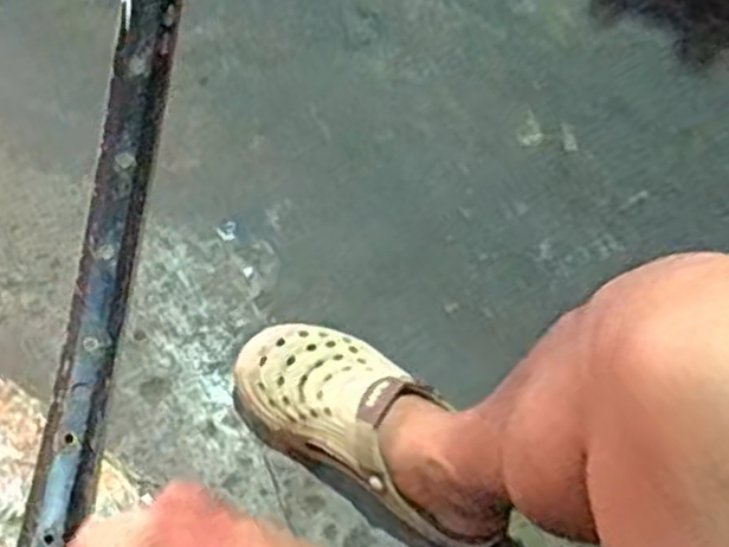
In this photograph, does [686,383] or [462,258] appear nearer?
[686,383]

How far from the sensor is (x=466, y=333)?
1.014 metres

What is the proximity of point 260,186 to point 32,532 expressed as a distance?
0.685m

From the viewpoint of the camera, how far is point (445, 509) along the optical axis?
33.22 inches

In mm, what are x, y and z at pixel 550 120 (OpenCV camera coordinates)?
(209, -183, 1129)

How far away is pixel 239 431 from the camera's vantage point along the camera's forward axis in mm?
930

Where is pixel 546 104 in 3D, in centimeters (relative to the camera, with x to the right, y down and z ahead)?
(20.4, -20.2, 113.2)

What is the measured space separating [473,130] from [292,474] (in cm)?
46.3

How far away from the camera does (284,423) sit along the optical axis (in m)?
0.891

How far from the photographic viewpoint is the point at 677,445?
43.7 centimetres

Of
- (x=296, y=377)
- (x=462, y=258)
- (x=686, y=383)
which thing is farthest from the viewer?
(x=462, y=258)

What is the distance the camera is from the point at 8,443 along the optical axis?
431 mm

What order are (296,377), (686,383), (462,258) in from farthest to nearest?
(462,258) > (296,377) > (686,383)

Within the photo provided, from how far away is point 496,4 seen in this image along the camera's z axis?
1.201 meters

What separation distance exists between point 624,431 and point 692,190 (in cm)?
73.4

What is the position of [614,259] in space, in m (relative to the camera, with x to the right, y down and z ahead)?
(0.264, -0.017, 1.080)

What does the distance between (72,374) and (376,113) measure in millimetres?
746

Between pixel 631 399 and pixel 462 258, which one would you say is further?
pixel 462 258

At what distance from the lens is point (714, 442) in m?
0.421

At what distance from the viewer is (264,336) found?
921 millimetres

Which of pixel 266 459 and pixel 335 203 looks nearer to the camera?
pixel 266 459

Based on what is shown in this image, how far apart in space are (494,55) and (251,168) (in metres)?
0.338

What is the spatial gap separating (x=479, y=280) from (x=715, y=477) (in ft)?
2.052
